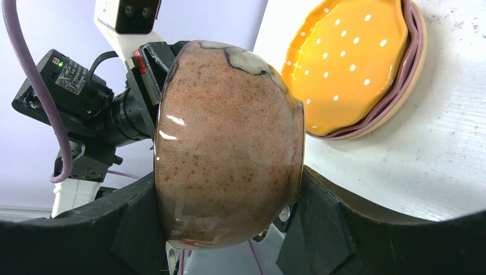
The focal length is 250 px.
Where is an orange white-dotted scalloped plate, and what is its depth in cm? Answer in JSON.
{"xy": [347, 51], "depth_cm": 31.3}
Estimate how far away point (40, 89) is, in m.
0.199
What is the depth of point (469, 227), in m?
0.040
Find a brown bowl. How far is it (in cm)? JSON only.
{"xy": [230, 134], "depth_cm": 10.1}
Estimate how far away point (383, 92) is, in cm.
25.5
